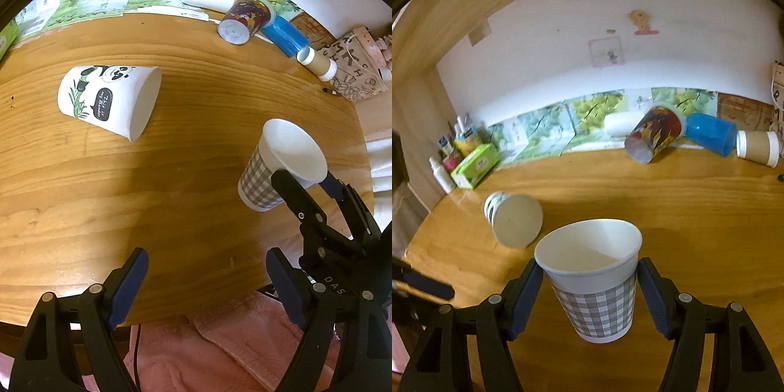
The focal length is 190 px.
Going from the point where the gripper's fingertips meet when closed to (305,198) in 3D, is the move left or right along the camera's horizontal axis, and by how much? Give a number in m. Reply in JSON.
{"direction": "right", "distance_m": 0.070}

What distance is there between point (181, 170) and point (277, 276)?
0.142 meters

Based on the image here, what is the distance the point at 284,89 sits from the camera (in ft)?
0.884

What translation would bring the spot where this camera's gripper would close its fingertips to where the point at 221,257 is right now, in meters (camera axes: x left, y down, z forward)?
(-0.022, 0.032, 0.077)

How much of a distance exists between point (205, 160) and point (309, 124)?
0.238 meters

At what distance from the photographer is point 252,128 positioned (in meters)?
0.233

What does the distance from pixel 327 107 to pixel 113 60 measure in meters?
0.446

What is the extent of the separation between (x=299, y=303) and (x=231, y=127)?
0.208 metres

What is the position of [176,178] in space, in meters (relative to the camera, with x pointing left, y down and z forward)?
(0.020, -0.019, 0.195)

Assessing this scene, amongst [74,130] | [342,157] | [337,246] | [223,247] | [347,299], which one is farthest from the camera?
[342,157]

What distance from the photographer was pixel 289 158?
0.138 metres

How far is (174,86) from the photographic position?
0.199 metres

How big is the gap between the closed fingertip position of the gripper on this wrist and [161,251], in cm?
7.1

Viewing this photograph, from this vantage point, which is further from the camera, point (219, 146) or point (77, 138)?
point (219, 146)

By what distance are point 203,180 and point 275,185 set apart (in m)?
0.089

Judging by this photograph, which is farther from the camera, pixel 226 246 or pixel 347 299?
pixel 226 246

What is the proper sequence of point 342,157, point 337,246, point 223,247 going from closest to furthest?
1. point 337,246
2. point 223,247
3. point 342,157

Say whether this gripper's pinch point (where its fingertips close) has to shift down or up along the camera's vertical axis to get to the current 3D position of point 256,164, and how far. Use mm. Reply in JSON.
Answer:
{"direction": "up", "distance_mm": 66}

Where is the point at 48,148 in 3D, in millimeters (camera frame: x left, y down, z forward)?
(158, -52, 148)

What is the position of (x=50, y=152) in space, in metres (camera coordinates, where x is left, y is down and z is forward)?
(0.154, -0.047, 0.149)

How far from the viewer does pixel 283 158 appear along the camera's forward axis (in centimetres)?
13.4

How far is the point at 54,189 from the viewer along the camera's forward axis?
0.150 meters

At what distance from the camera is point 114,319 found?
2.44 inches

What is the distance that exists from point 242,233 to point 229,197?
4.7 cm

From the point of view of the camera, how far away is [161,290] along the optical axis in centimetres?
18.0

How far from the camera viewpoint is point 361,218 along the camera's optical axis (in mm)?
125

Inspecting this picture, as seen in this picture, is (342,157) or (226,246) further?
(342,157)
